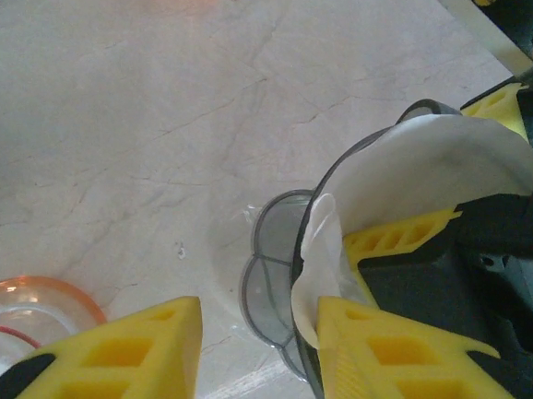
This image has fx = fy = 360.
- In the camera's view, which way would the grey smoked dripper at (330, 187) need to slide to line up with the white coffee filter at (427, 159): right or left?
- right
- When shrinking the frame from the left edge only, which survives the crop longest, the white coffee filter at (427, 159) or the grey smoked dripper at (330, 187)?
- the white coffee filter
